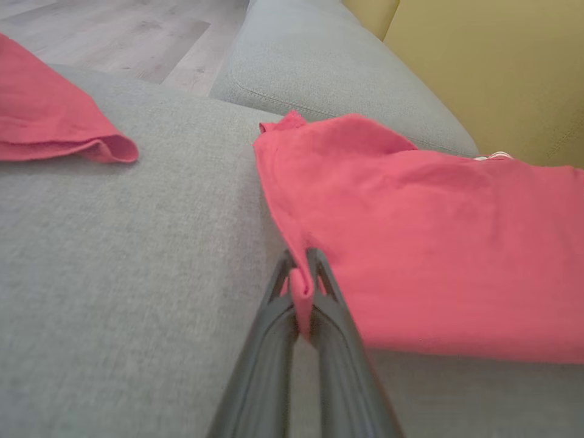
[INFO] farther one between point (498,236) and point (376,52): point (376,52)
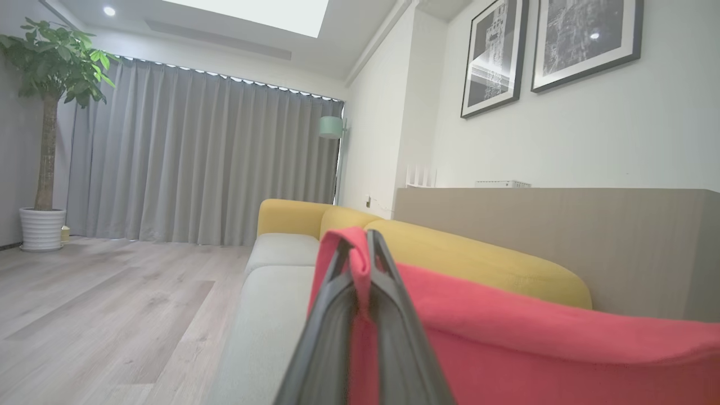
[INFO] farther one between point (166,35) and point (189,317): point (166,35)
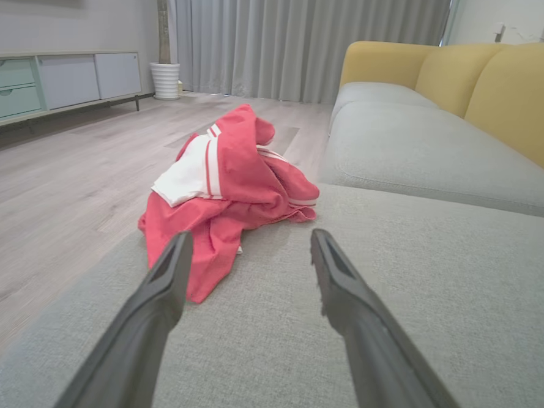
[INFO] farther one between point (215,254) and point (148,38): point (148,38)
